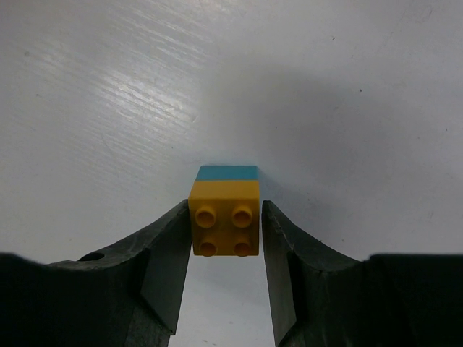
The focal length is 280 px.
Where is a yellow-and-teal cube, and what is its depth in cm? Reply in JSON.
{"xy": [224, 217], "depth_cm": 13.1}
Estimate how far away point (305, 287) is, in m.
0.058
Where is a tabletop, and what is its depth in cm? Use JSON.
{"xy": [325, 87], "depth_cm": 14.1}
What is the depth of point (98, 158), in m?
0.159
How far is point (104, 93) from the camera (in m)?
0.145
